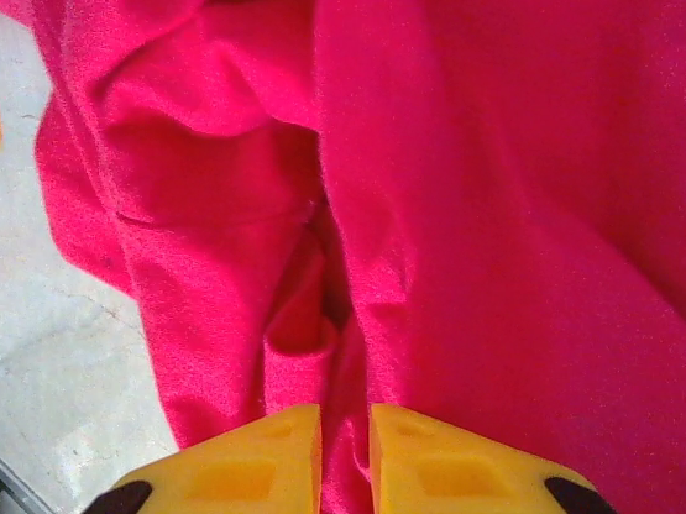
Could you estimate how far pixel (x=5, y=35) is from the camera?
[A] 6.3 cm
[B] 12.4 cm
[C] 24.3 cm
[C] 24.3 cm
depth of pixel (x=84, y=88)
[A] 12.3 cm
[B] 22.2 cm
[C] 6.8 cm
[A] 12.3 cm
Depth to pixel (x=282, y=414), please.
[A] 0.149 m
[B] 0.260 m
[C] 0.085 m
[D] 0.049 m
[C] 0.085 m
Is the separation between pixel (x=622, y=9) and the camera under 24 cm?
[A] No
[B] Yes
[B] Yes
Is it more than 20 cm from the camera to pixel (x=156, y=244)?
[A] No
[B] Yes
[A] No
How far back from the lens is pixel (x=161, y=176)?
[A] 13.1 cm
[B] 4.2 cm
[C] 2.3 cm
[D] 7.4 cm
[A] 13.1 cm
